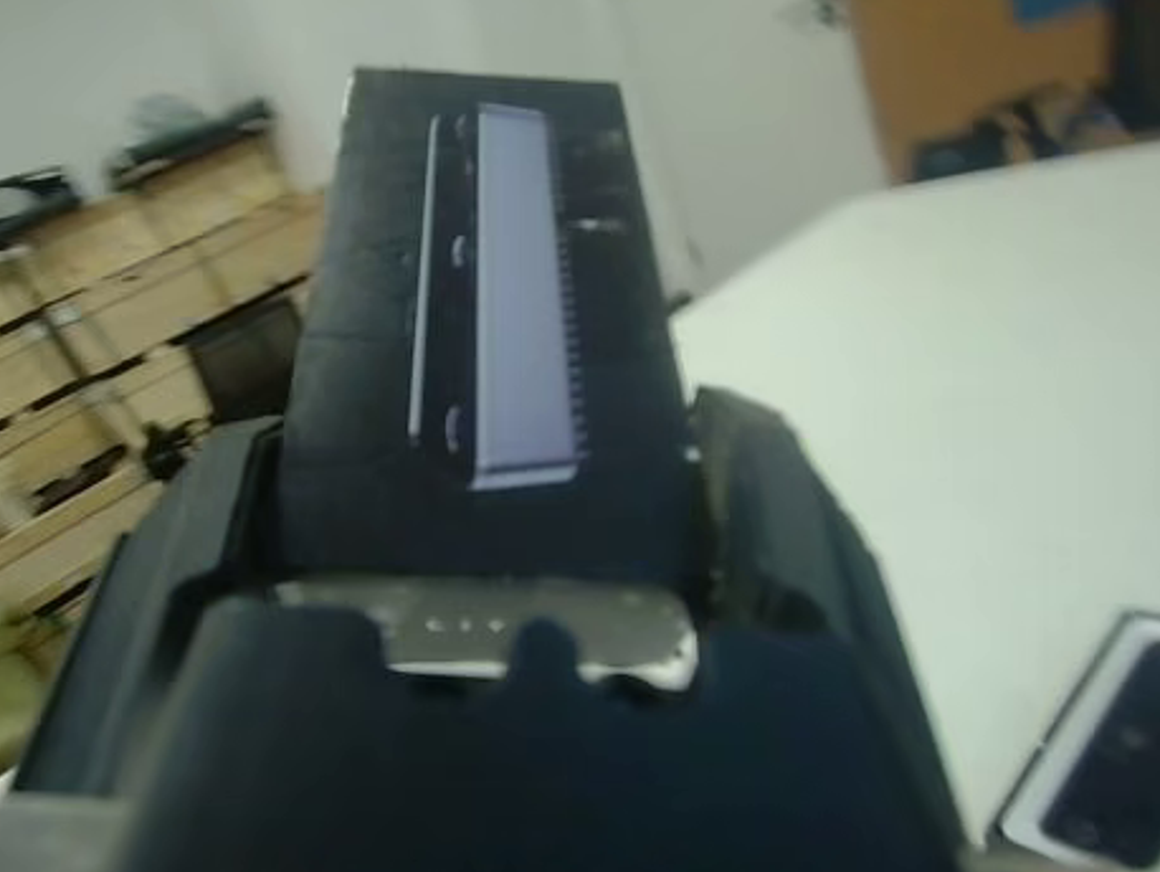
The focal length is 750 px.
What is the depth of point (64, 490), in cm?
223.4
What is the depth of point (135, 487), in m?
2.262
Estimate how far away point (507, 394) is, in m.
0.100
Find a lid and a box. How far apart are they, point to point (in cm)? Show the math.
Lid: pixel (490, 290), depth: about 11.0 cm
Box: pixel (1151, 749), depth: about 20.5 cm
Gap across the image: about 21.2 cm
Depth gap = 20.5 - 11.0 = 9.5 cm
Total distance = sqrt(gap across the image^2 + depth gap^2) = sqrt(21.2^2 + 9.5^2) = 23.2 cm
